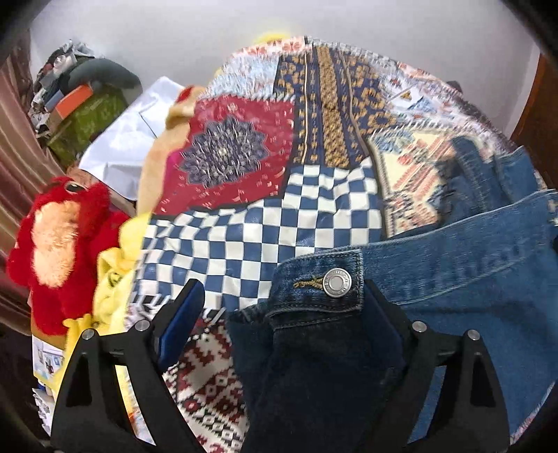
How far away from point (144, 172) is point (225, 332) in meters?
0.251

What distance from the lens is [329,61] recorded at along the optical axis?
0.304 m

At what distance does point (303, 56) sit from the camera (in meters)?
0.318

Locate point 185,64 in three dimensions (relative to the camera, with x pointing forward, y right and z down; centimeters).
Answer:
(88.1, -54.2, -91.5)

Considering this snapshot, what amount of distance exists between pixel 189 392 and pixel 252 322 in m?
0.087

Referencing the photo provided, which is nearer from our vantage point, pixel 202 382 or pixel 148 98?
pixel 202 382

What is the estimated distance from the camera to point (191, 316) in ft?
0.295

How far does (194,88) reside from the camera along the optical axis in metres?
0.331

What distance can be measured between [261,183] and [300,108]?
0.154 metres

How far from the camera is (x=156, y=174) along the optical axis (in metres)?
0.259

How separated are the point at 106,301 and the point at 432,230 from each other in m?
0.355

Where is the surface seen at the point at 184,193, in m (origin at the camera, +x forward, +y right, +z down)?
(0.231, -0.111, -0.035)

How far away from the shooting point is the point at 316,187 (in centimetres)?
18.4

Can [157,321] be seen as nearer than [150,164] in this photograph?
Yes

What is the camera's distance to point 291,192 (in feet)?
0.591

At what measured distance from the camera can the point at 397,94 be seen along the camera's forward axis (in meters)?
0.289

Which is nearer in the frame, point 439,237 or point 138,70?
point 439,237
